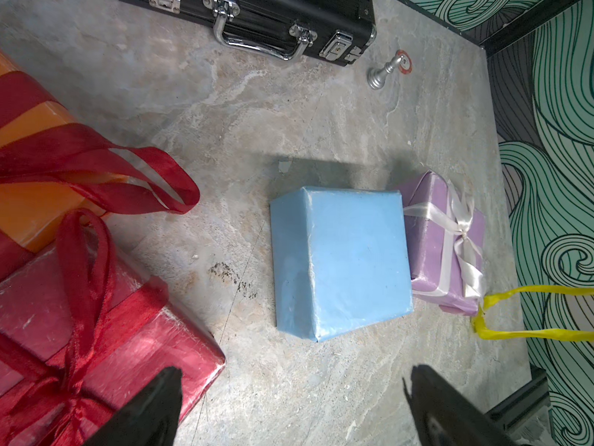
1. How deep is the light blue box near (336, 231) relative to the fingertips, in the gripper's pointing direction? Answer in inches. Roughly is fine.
About 6 inches along the axis.
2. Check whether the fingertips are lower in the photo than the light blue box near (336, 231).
Yes.
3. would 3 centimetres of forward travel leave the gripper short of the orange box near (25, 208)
yes
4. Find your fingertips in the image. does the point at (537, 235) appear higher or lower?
The point at (537, 235) is higher in the image.
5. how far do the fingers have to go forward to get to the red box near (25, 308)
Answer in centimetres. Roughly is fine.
Estimated 4 centimetres.
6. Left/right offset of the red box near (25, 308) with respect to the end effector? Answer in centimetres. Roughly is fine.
About 15 centimetres to the left, I think.
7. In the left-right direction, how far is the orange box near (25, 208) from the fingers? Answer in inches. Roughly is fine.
Looks like 6 inches to the left.
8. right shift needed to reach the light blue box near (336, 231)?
yes
